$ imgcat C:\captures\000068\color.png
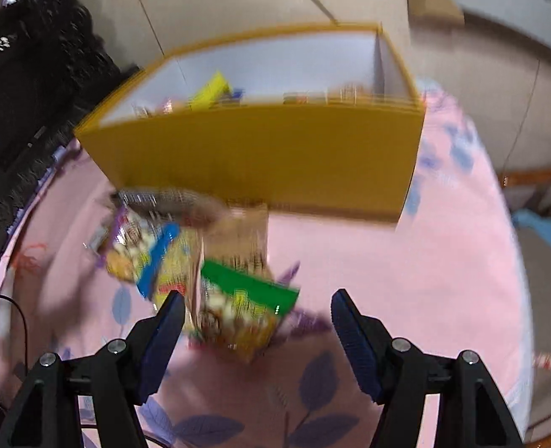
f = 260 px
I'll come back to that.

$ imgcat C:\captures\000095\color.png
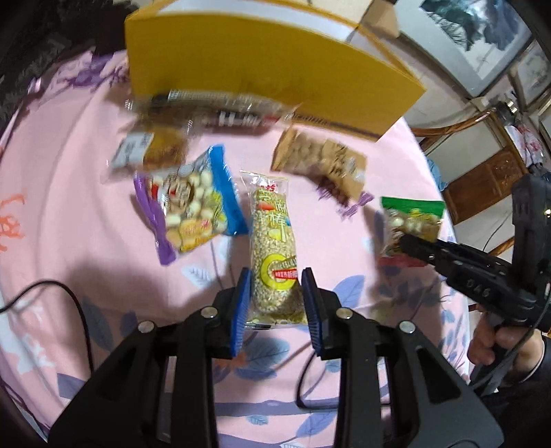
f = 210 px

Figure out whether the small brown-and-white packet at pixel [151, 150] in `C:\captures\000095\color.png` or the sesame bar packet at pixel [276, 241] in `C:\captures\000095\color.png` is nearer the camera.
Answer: The sesame bar packet
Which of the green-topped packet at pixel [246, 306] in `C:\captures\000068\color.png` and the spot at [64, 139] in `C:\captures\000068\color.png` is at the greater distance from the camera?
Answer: The spot at [64, 139] in `C:\captures\000068\color.png`
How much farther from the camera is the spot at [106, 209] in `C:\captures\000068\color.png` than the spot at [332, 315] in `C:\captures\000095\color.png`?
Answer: 223 mm
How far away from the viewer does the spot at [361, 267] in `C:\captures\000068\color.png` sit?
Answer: Around 196 mm
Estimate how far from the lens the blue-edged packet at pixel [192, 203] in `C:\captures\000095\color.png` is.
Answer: Around 142 mm
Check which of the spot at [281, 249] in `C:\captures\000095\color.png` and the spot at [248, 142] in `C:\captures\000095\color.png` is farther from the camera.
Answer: The spot at [248, 142] in `C:\captures\000095\color.png`
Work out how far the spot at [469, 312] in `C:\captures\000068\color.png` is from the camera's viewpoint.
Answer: Around 152 mm
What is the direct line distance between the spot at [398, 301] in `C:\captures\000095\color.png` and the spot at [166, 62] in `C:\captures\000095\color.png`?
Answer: Around 331 mm
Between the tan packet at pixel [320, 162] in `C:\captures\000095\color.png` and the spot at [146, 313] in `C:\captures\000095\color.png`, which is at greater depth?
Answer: The tan packet at pixel [320, 162] in `C:\captures\000095\color.png`
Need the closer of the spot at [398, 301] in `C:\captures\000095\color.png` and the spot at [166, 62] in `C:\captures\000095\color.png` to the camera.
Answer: The spot at [166, 62] in `C:\captures\000095\color.png`
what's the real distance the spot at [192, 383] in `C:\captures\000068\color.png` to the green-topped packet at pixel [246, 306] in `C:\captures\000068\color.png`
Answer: Around 81 mm
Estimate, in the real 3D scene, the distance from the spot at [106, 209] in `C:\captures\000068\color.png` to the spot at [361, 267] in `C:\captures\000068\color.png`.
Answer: Around 321 mm
